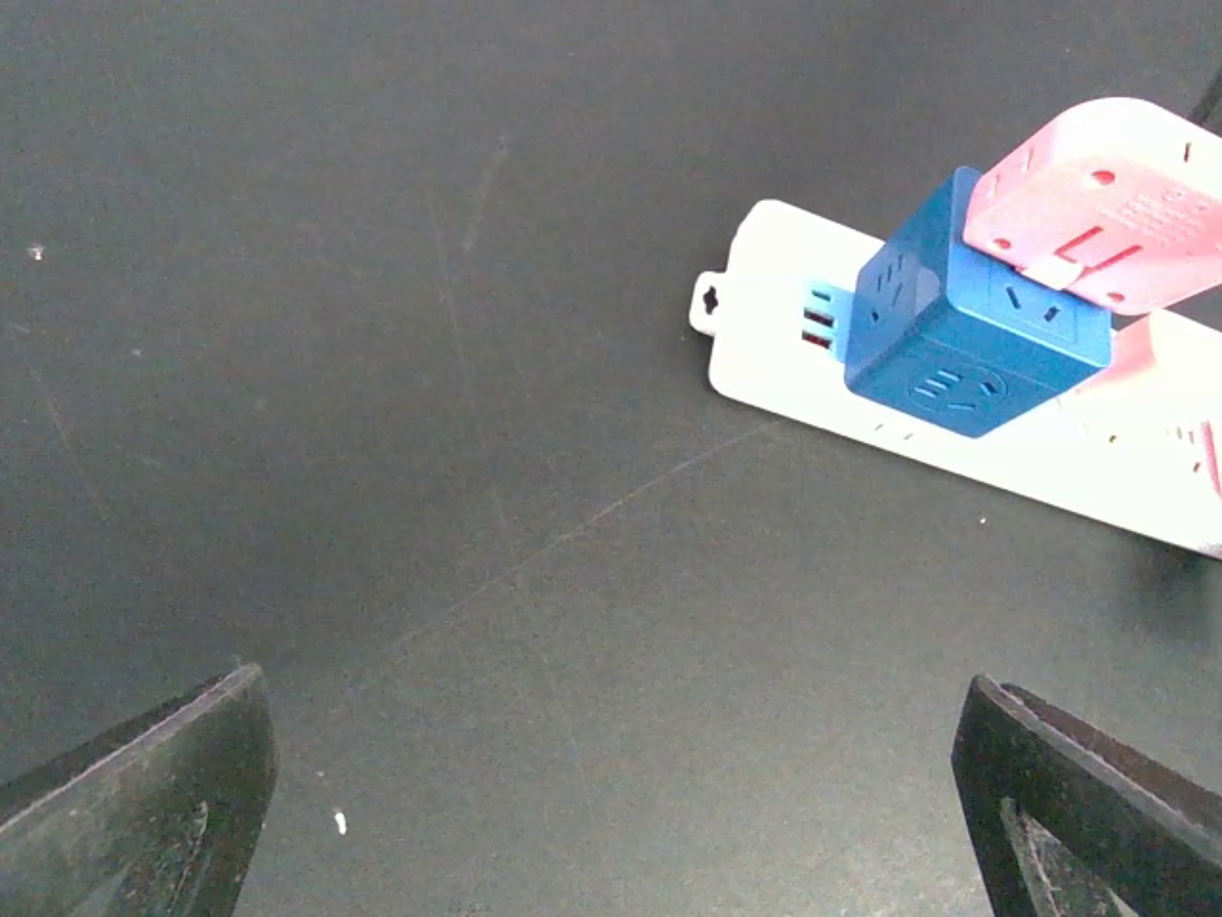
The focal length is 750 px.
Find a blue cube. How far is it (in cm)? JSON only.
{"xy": [965, 325], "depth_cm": 22.4}
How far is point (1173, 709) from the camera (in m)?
0.29
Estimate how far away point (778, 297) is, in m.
0.28
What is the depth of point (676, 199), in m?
0.32
